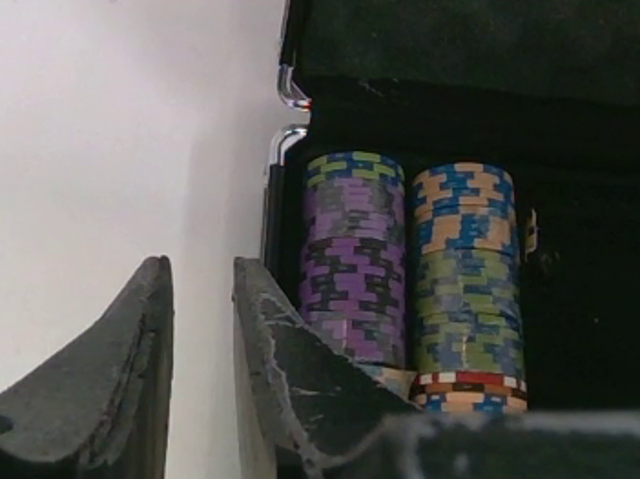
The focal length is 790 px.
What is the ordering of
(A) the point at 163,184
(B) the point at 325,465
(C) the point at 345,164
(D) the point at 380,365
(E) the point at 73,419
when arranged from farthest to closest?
(A) the point at 163,184, (C) the point at 345,164, (D) the point at 380,365, (E) the point at 73,419, (B) the point at 325,465

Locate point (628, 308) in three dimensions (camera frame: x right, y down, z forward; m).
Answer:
(0.124, 0.028, 0.343)

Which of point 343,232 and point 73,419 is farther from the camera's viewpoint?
point 343,232

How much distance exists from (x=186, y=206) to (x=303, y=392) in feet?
0.829

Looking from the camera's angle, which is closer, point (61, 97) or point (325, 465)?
point (325, 465)

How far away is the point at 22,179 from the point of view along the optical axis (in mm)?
320

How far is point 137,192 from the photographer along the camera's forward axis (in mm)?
327

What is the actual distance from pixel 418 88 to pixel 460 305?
90 mm

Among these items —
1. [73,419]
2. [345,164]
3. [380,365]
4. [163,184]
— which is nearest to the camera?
[73,419]

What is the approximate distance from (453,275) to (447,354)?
0.093 feet

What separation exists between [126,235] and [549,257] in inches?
6.84

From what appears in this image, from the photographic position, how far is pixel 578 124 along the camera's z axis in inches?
13.00

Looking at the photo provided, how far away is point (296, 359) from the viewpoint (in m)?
0.095

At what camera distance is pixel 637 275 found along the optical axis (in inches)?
13.71

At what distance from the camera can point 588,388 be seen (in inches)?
12.87

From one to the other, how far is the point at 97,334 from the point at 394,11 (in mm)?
229

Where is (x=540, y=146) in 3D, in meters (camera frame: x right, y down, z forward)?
(0.086, -0.038, 0.325)

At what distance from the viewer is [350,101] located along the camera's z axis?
1.026 feet

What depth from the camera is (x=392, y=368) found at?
0.920 ft

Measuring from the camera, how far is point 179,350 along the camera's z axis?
1.016 feet

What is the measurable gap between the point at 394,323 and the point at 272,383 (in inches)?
7.88

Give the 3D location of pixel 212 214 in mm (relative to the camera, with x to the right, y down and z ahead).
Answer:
(-46, -11, 331)
